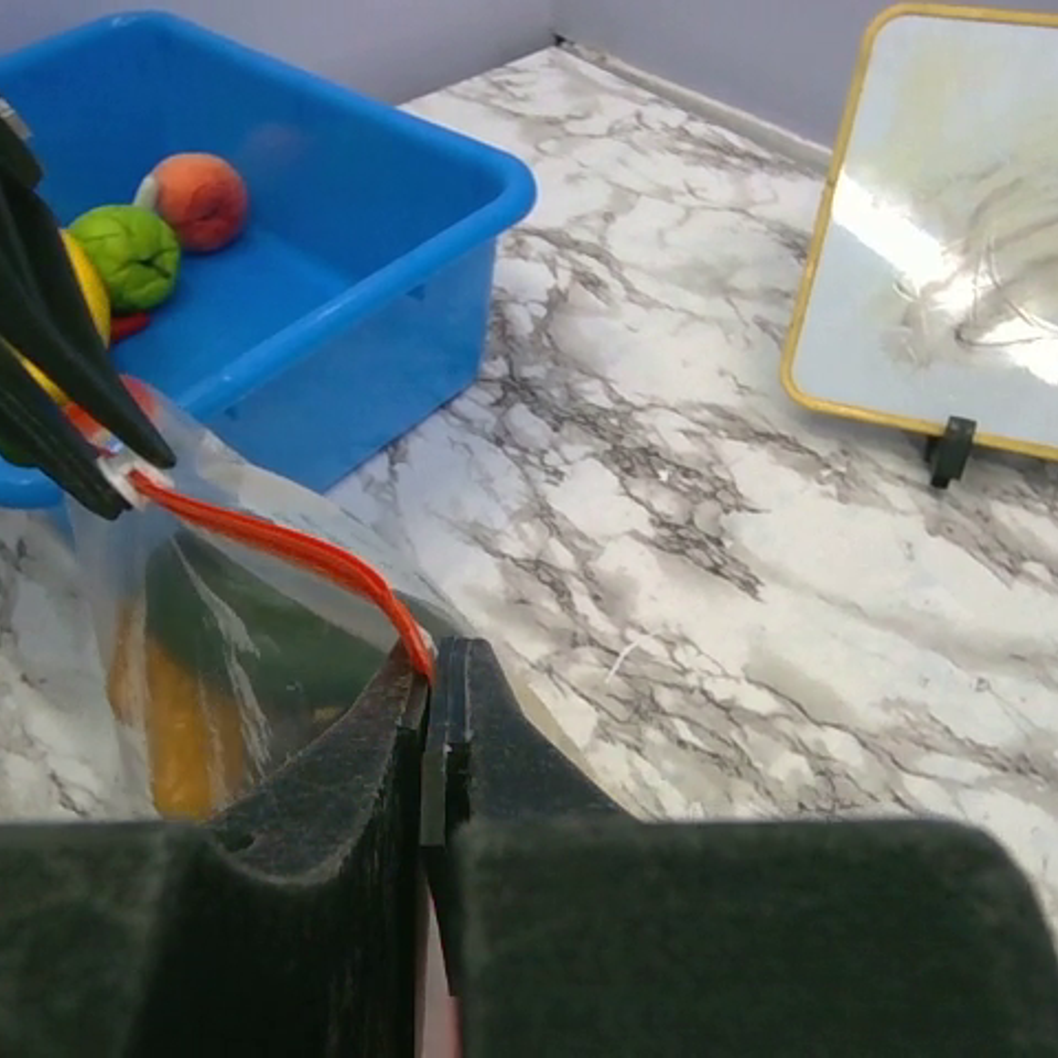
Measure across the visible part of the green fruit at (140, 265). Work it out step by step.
True size: about 6.6 cm
Edges: (106, 206), (161, 301)
Size in pixels = sqrt((161 - 106)^2 + (301 - 206)^2) = 110 px
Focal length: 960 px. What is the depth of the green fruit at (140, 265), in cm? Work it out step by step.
Distance = focal length * true size / size in pixels = 960 * 6.6 / 110 = 57.6 cm
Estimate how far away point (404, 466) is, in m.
0.532
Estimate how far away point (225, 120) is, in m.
0.637
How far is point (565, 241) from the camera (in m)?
0.666
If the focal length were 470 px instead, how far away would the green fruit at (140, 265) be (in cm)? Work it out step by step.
Distance = focal length * true size / size in pixels = 470 * 6.6 / 110 = 28.2 cm
